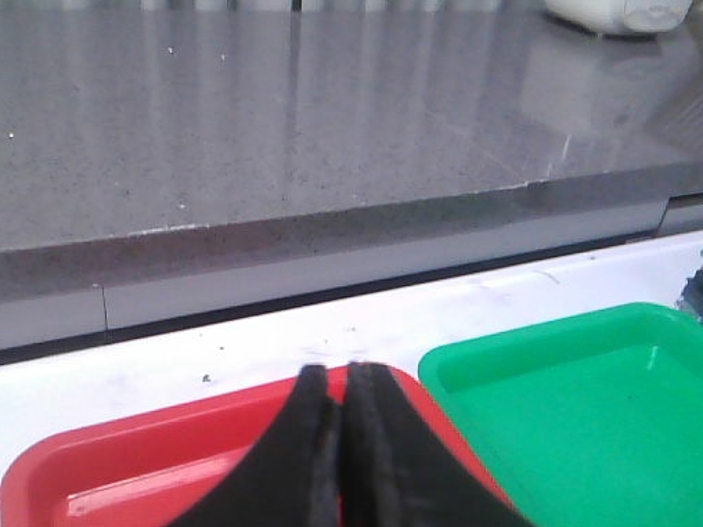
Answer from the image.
The z-distance from the camera to point (523, 379) is 52.3 centimeters.
Looking through the camera, point (702, 8) is about 150.6 centimeters away.
The distance of point (76, 444) from point (702, 8) is about 159.4 centimeters.
From the viewpoint of this photo, point (548, 502) is 42.3 centimeters away.
Between point (390, 97) and point (199, 468), the object deeper in the scene is point (390, 97).
By my estimate, point (76, 444) is 39.8 centimeters from the camera.
The depth at point (518, 339) is 52.0 centimeters.
Measured in 3D, the distance from point (523, 379) to point (548, 502) is 11.6 centimeters.
